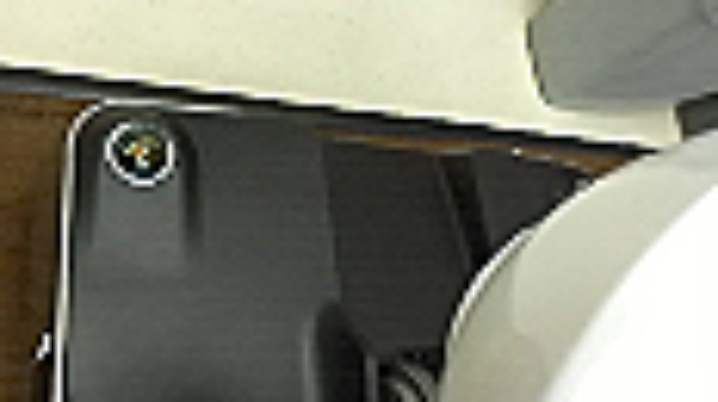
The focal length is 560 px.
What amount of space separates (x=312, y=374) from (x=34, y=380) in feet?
0.731

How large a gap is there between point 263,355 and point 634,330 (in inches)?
13.55

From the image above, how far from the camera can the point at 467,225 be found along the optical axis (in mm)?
642

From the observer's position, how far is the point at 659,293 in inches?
5.77

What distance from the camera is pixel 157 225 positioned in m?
0.450

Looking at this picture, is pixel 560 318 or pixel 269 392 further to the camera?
pixel 269 392

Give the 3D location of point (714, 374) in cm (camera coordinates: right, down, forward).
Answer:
(9.6, 4.7, 15.2)

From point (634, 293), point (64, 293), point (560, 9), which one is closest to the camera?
point (634, 293)

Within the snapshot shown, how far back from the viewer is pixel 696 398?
151 millimetres

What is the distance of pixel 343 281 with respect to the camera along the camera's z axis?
54.2 cm

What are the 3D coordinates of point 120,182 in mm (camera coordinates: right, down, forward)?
(-191, -15, 447)

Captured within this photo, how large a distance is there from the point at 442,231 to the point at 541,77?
59.0 centimetres

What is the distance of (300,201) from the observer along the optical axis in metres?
0.516

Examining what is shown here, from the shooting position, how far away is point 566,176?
72.9 cm

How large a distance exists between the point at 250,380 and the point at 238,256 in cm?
10.3

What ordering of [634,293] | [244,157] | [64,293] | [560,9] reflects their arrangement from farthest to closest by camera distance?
[560,9]
[244,157]
[64,293]
[634,293]

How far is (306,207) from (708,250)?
39.4cm

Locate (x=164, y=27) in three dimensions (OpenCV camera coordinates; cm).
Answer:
(-27.8, -24.7, 80.7)

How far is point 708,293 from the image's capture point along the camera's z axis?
15.0cm

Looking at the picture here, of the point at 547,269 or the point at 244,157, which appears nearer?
the point at 547,269

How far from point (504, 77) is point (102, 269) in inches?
30.91

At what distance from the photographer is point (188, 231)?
18.09 inches

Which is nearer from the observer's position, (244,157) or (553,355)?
(553,355)
